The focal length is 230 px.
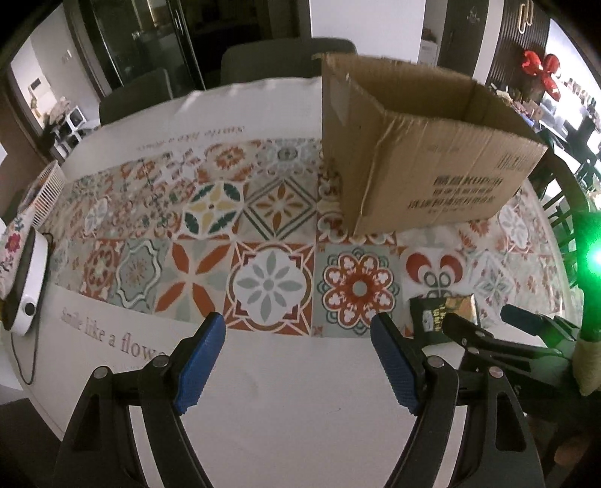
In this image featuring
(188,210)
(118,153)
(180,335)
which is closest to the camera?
(180,335)

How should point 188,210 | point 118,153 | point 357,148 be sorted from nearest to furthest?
point 357,148 → point 188,210 → point 118,153

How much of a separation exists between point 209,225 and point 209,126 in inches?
9.97

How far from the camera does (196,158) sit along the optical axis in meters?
0.332

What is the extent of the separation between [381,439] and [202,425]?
0.560 feet

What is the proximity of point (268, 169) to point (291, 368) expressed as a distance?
24.9cm

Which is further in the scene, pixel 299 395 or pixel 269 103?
pixel 269 103

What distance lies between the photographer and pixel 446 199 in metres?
0.190

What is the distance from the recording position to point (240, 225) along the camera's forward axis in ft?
0.863

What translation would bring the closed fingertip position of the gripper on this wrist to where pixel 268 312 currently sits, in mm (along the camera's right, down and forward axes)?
(-28, 20, 85)

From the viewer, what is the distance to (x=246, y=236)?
255mm

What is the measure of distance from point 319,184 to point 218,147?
191 millimetres

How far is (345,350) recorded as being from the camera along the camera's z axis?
19.4 centimetres

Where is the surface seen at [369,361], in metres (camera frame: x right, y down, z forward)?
(0.065, 0.097, 0.188)

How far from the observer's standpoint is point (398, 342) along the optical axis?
3.35 inches

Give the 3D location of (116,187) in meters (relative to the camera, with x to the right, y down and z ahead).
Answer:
(-0.351, -0.133, 0.332)

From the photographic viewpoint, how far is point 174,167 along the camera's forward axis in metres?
0.328

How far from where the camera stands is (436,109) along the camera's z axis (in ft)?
0.748

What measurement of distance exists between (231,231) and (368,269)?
0.518 feet

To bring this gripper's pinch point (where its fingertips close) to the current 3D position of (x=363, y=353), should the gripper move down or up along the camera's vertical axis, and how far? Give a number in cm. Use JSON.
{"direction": "down", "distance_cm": 5.5}

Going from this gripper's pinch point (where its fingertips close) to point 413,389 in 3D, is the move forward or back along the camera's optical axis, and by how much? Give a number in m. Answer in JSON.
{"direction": "back", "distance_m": 0.068}

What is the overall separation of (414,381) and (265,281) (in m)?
0.182

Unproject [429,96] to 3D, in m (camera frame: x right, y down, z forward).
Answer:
(0.170, -0.206, 0.210)

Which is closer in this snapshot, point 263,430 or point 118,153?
point 263,430

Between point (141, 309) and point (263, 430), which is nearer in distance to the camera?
point (263, 430)

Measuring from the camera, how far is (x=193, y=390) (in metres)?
0.069

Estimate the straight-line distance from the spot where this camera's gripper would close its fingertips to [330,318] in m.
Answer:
0.087
